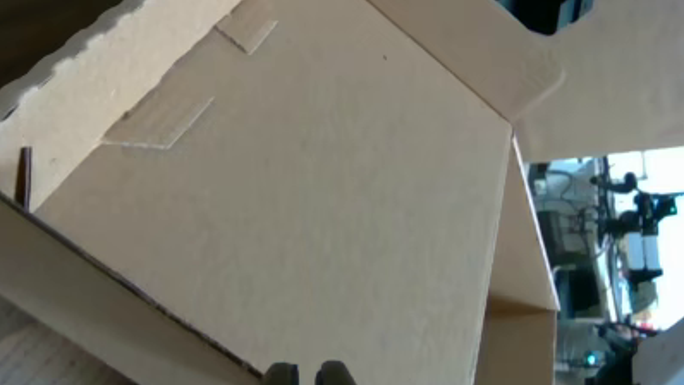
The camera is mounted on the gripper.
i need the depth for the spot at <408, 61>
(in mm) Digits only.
252
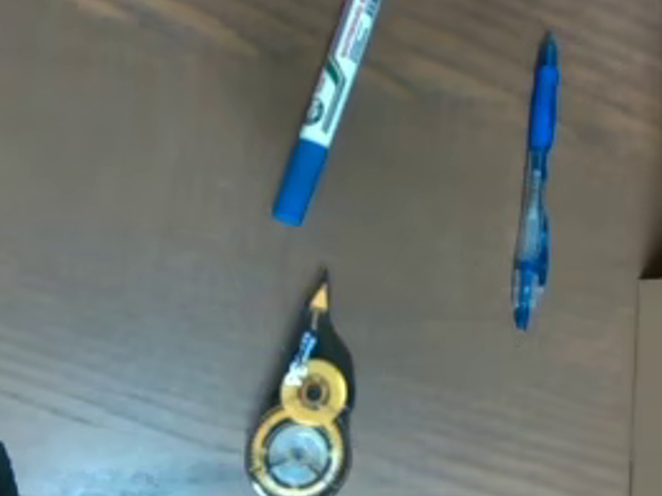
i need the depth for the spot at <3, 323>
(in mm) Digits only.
369
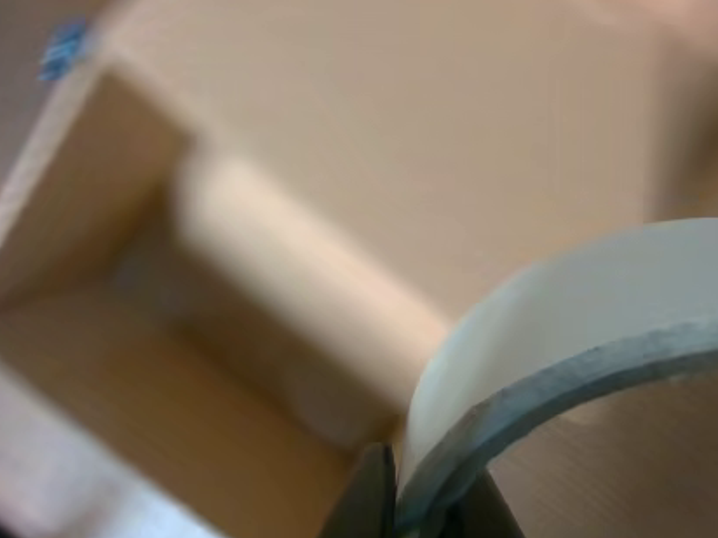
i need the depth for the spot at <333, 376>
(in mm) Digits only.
317
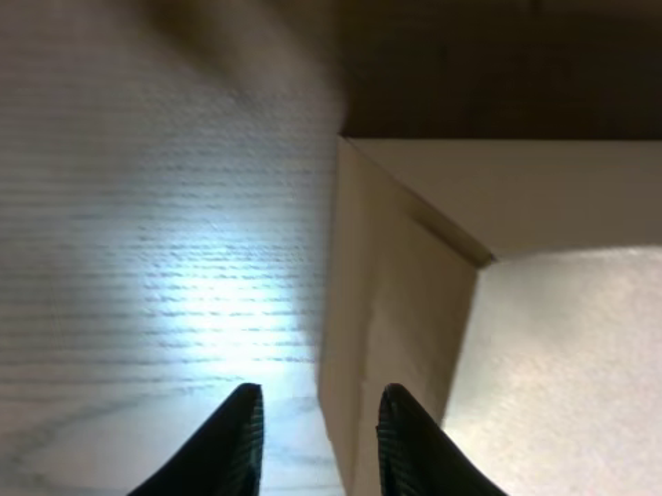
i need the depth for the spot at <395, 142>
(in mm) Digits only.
167
